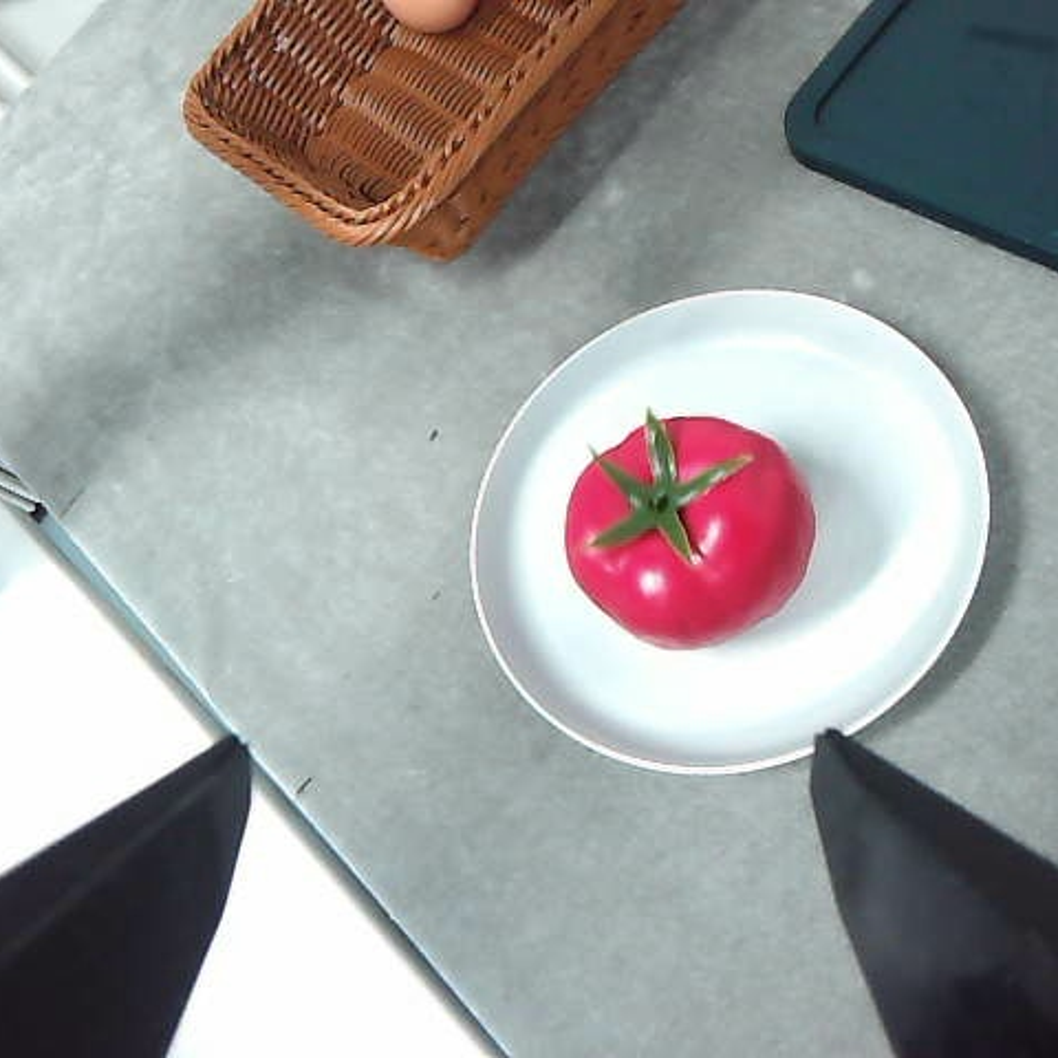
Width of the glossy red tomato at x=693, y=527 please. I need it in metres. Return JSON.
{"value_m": 0.076}
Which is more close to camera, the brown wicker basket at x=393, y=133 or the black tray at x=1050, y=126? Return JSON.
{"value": "black tray"}
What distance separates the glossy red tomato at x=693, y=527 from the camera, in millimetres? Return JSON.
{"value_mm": 306}
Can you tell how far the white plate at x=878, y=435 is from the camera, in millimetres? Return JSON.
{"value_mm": 356}
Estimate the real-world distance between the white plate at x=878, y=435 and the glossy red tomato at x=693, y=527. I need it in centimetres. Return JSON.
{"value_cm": 9.5}
